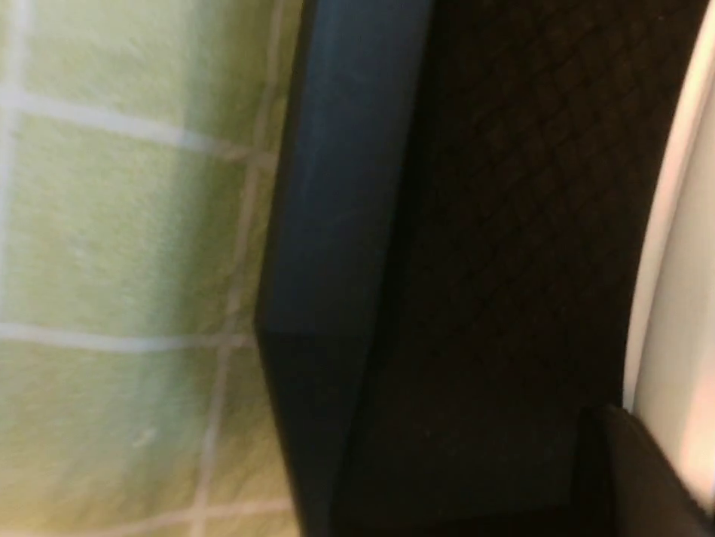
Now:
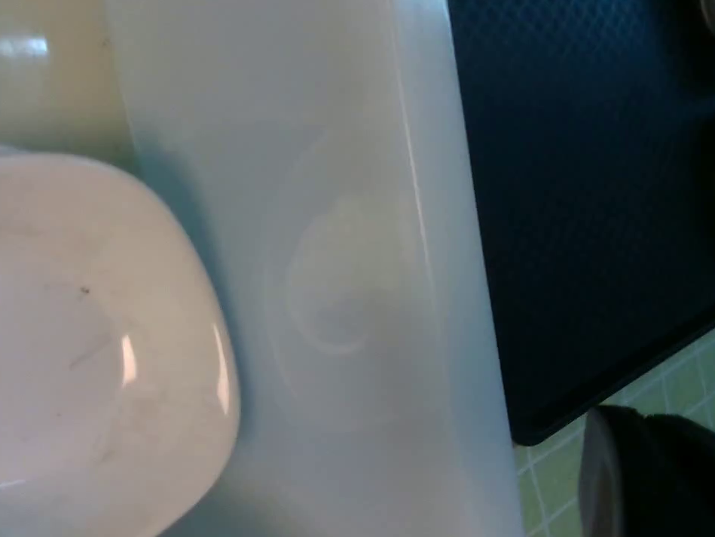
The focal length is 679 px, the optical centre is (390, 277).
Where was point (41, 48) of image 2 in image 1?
out of view
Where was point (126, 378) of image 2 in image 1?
out of view
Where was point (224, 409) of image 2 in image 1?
out of view
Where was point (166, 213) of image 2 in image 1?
out of view
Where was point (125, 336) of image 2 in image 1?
out of view
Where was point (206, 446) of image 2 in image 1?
out of view
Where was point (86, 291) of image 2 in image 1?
out of view
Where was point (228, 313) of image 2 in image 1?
out of view
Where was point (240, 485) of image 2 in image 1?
out of view
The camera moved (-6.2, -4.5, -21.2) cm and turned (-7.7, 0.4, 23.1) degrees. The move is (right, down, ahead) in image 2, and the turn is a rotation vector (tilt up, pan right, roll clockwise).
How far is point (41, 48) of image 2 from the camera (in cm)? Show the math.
Match in image 1: out of view, so can't triangulate
Estimated depth ≈ 23.5 cm
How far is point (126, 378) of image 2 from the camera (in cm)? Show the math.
Match in image 1: out of view, so can't triangulate
Estimated depth ≈ 22.8 cm
